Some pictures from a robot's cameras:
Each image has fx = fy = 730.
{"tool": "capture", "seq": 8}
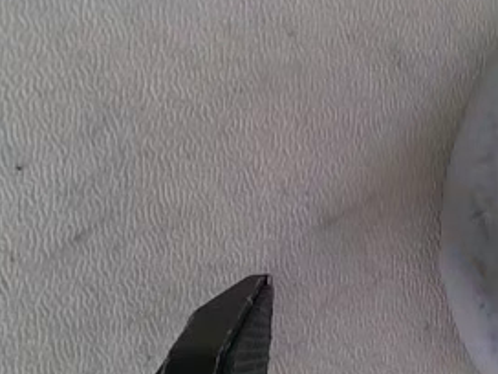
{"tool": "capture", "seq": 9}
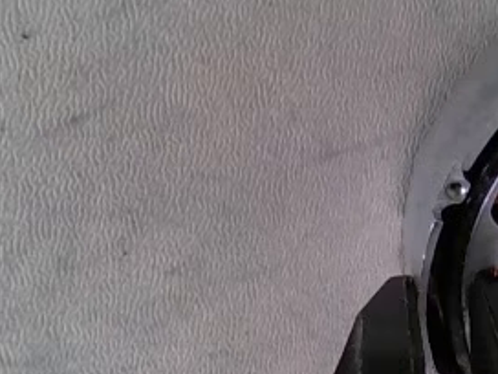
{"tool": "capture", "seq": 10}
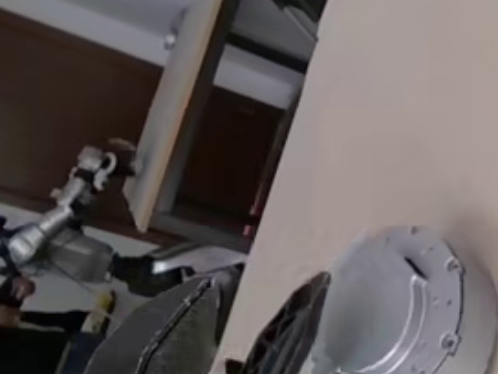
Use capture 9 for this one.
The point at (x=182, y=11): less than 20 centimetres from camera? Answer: Yes.
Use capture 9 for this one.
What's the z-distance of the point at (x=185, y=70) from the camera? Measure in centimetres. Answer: It's 12 centimetres away.
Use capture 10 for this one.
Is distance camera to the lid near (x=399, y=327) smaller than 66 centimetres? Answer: Yes.
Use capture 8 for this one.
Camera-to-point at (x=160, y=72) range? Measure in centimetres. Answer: About 12 centimetres from the camera.
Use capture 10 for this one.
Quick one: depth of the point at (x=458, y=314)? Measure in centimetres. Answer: It's 28 centimetres away.
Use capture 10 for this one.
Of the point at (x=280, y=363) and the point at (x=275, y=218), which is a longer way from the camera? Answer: The point at (x=275, y=218), it's more distant.
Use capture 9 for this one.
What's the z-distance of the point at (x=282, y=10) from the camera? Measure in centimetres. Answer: Approximately 12 centimetres.
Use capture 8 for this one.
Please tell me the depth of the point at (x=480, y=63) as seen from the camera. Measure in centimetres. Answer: The depth is 13 centimetres.
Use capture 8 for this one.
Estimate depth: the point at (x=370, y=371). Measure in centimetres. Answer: Around 13 centimetres.
